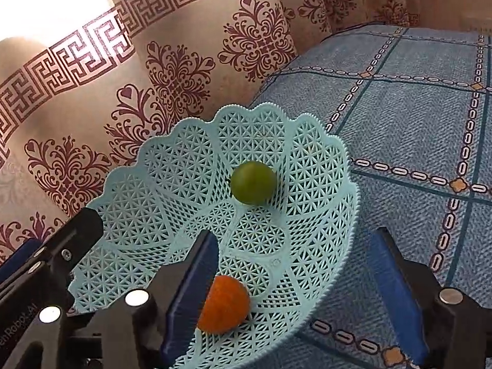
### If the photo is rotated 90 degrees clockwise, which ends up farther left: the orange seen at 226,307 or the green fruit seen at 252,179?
the orange

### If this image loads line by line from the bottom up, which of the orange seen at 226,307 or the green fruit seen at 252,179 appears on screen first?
the orange

